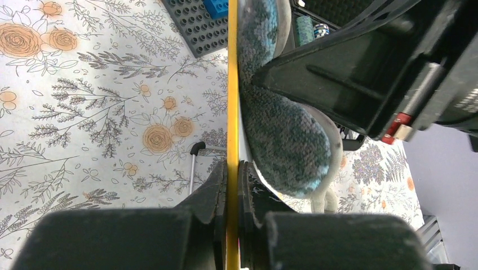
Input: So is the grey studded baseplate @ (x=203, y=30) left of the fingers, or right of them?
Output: Left
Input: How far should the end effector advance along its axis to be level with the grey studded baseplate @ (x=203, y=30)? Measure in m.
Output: Roughly 0.304 m
